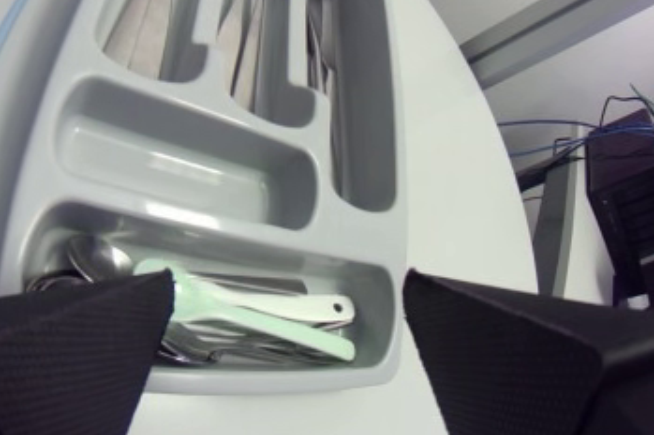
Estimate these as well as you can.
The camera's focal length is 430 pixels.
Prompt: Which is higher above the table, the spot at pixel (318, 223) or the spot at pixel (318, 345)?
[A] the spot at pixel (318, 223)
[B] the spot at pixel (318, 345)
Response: A

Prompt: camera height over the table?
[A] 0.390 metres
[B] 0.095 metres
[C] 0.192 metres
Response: C

